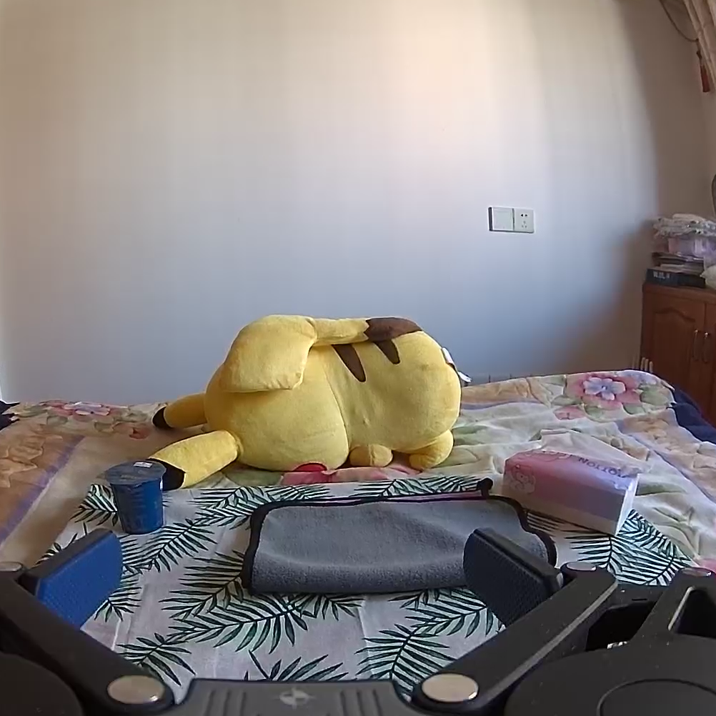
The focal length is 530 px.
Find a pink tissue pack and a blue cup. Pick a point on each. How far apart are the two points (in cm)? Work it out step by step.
Pink tissue pack: at (571, 487), depth: about 52.4 cm
Blue cup: at (136, 498), depth: about 53.8 cm
Difference across the image: about 46.8 cm
Depth difference = 53.8 - 52.4 = 1.4 cm
Distance = sqrt(difference across the image^2 + depth difference^2) = sqrt(46.8^2 + 1.4^2) = 46.8 cm
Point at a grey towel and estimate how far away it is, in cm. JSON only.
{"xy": [378, 544], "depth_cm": 50.3}
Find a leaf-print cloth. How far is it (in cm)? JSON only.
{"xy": [264, 616], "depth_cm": 41.0}
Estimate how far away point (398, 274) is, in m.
1.696
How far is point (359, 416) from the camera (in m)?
0.756
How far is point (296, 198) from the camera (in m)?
1.625
